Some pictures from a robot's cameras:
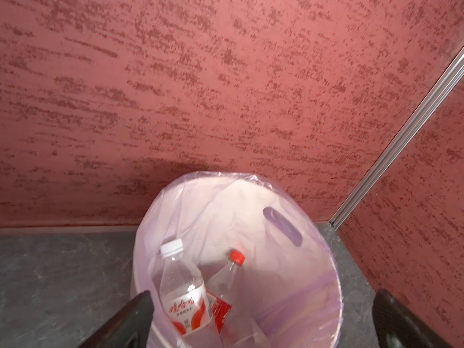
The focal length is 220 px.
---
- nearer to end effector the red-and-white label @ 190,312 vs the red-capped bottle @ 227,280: the red-and-white label
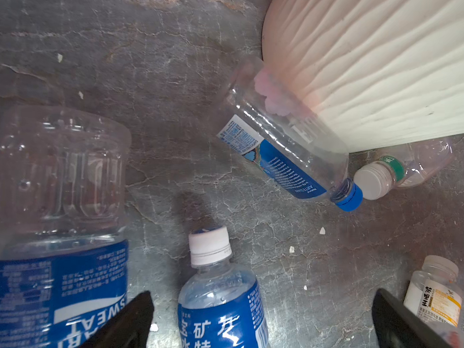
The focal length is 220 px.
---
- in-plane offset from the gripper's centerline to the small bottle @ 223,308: left: 25 mm, down: 51 mm
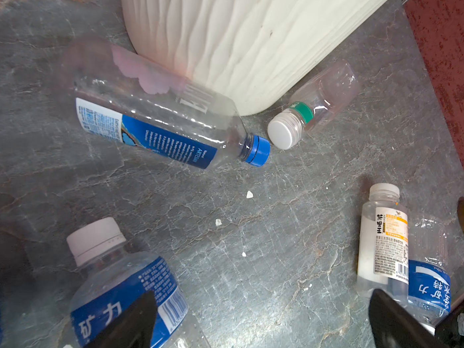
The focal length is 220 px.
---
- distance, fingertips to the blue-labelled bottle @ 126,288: 97 mm
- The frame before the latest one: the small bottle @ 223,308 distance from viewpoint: 146 mm
